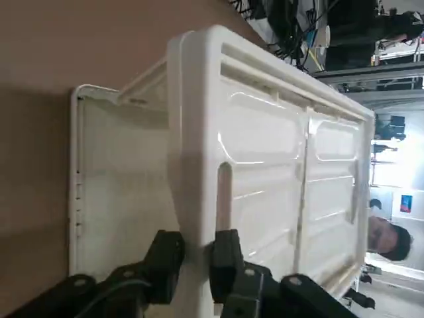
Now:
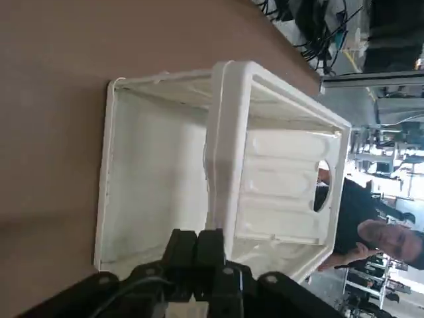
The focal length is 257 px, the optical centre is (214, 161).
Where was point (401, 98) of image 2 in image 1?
[359, 92]
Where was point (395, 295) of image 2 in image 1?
[368, 277]
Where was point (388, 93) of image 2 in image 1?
[348, 88]
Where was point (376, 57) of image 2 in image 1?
[335, 57]
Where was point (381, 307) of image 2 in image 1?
[357, 290]
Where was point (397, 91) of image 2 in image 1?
[356, 86]
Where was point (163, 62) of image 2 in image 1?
[137, 65]
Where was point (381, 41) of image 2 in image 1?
[340, 40]
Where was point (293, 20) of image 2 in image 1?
[266, 19]
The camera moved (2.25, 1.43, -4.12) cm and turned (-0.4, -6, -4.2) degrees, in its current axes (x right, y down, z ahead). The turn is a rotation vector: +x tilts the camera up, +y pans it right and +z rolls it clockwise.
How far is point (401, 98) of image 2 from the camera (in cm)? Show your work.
In image 1: (359, 92)
Lens distortion: small
Corrected for the turn = (359, 92) rotated by (0.4, 6, 4.2) degrees = (402, 98)
Shift in x = 402 - 401 = 1 px, too small to triangulate
Estimated depth: about 565.3 cm
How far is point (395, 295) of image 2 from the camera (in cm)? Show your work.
In image 1: (368, 277)
Lens distortion: small
Corrected for the turn = (368, 277) rotated by (0.4, 6, 4.2) degrees = (397, 296)
Shift in x = 397 - 395 = 2 px, too small to triangulate
Estimated depth: about 611.2 cm
